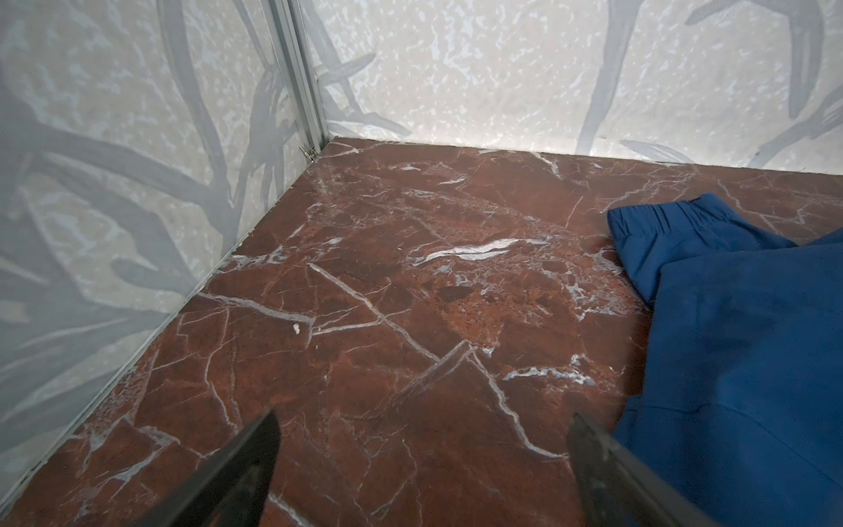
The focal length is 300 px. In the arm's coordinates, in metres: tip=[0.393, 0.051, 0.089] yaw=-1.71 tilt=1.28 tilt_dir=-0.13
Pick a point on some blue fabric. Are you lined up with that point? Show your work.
Blue fabric: at (733, 421)
Where the gripper would land, going straight down: (421, 495)
Error right in the picture ≈ 0.138 m
Error up in the picture ≈ 0.015 m
Picture right, in the arm's axes = (cos(yaw), sin(yaw)) = (cos(-1.71), sin(-1.71)) = (-0.139, -0.990)
Picture up, in the arm's axes = (-sin(yaw), cos(yaw)) = (0.990, -0.139)
Move = error right × picture right + error up × picture up = 0.138 × (-0.139, -0.990) + 0.015 × (0.990, -0.139) = (-0.004, -0.139) m
New position = tip + move = (0.393, 0.051) + (-0.004, -0.139) = (0.389, -0.088) m
Distance to move = √((-0.004)² + (-0.139)²) = 0.139 m
Lined up (within 0.02 m)? 0.139 ≥ 0.02, so no
